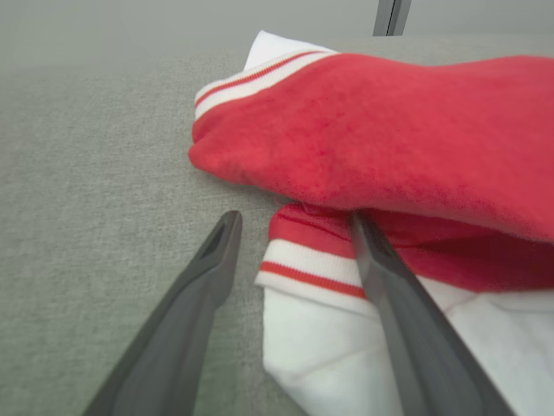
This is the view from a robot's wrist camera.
What's the camera's distance to the point at (269, 146) in cm? Digits only.
10.4
Which would the camera see as farther away: the point at (225, 398) or the point at (169, 226)?
point at (169, 226)
Between the point at (23, 55) and the point at (412, 151), what's closest to the camera?
point at (412, 151)
Tell me the distance between the point at (269, 146) and the point at (23, 55). Report lengths in cm. Digits only.
63.9
Of the point at (280, 45) and the point at (519, 137), which one is farther from the camera?
point at (280, 45)
